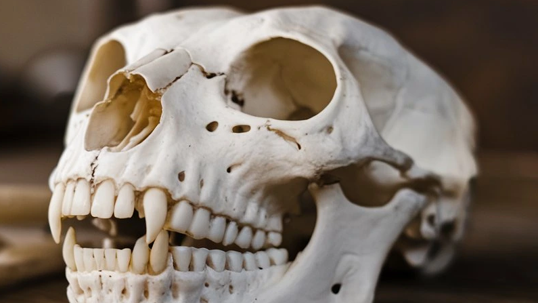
Query: How far apart are the lower jaw at pixel (169, 300) and the upper teeth row at pixel (151, 212) in real space, point to point?
Result: 3.2 cm
